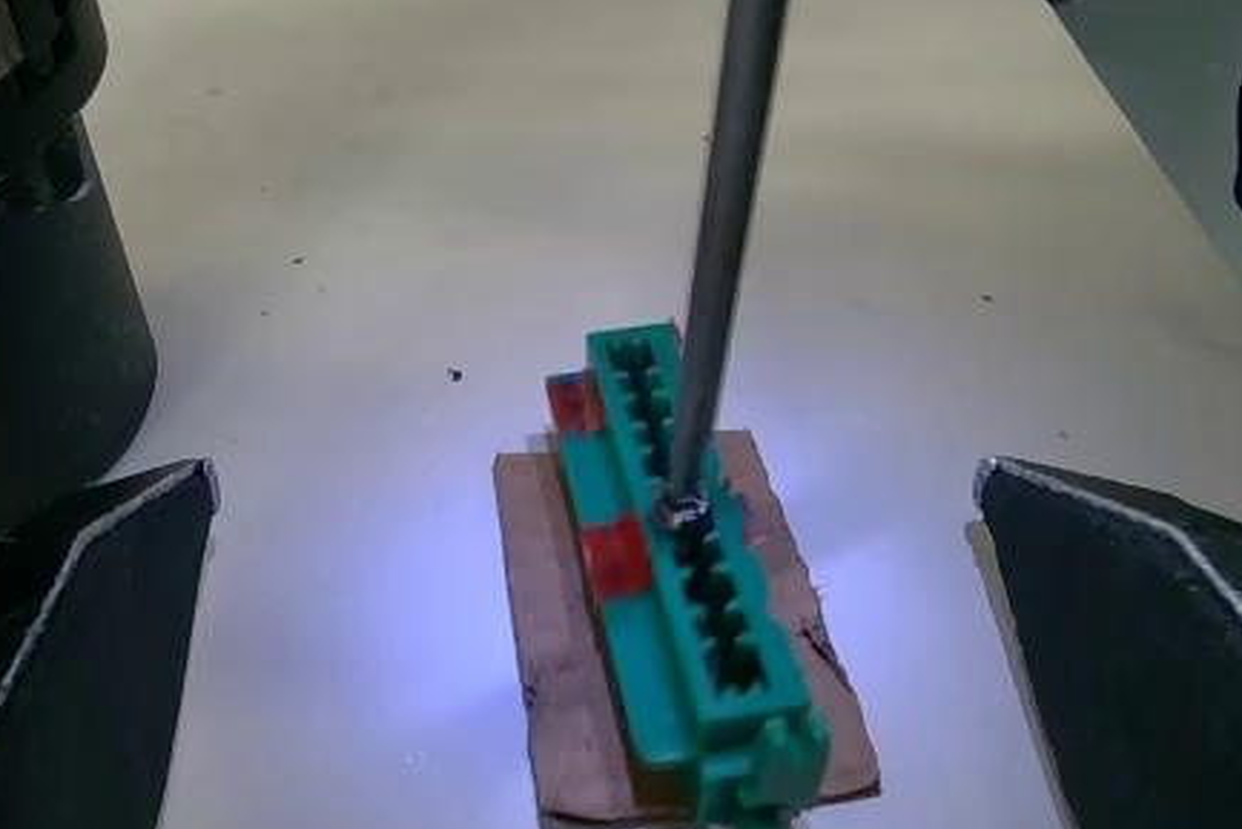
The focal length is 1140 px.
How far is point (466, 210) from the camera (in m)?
0.154
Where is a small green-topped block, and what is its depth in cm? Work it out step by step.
Location: (715, 695)
Edge pixels: (601, 621), (759, 560)
Apparent span = sqrt((759 - 601)**2 + (621 - 560)**2) = 169 px
Physical span ~ 1.4 cm
Distance from the camera = focal length * physical span / apparent span = 1140 * 1.4 / 169 = 9.4 cm
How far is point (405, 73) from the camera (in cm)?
18.2
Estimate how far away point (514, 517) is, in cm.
11.4
